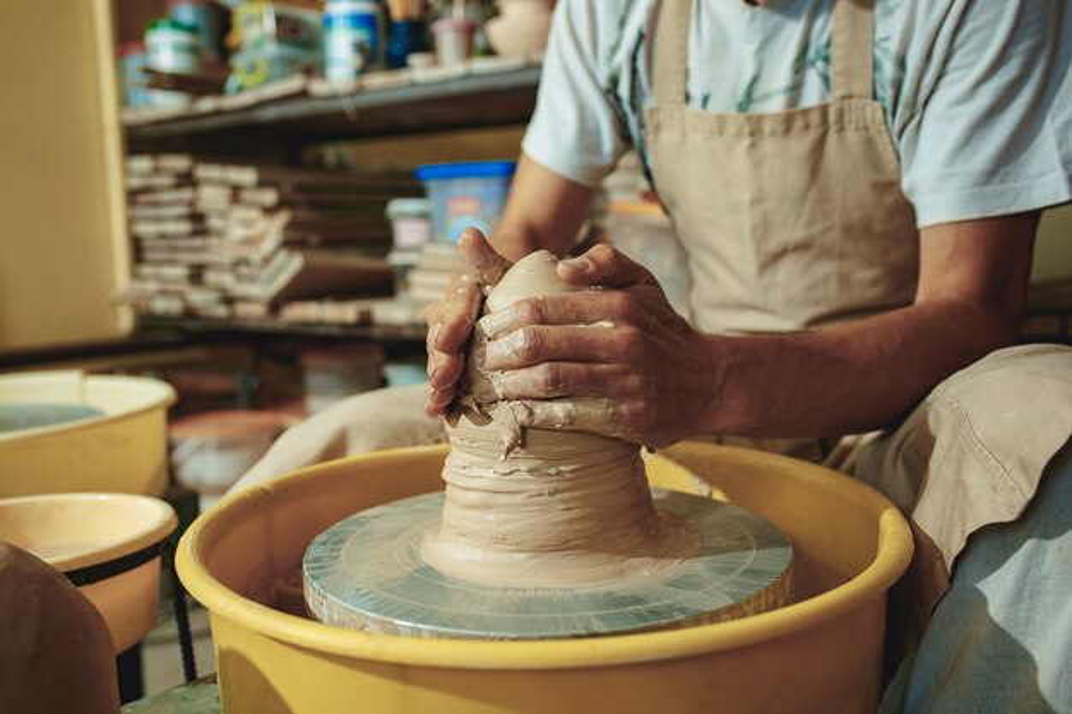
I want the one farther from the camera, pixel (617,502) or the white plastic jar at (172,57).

The white plastic jar at (172,57) lies farther out.

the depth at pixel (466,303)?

1.12 metres from the camera.

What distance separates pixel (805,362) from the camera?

That's 1.20 metres.

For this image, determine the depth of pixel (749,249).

It's 1.43 metres away.

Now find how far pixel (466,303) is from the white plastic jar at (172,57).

Straight line: 1.41 metres.

